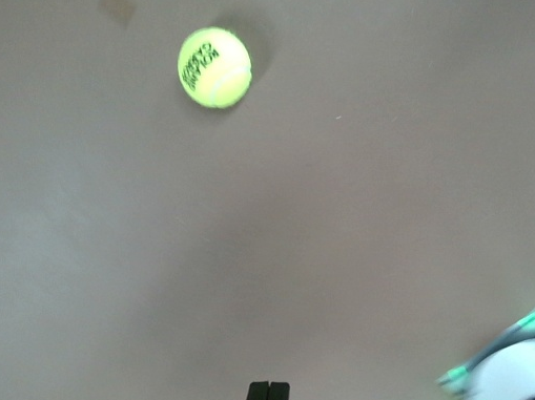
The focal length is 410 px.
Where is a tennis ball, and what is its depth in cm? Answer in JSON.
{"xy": [213, 59], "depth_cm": 35.4}
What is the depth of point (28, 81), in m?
0.40
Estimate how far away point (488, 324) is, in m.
0.59
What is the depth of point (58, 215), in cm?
46.5
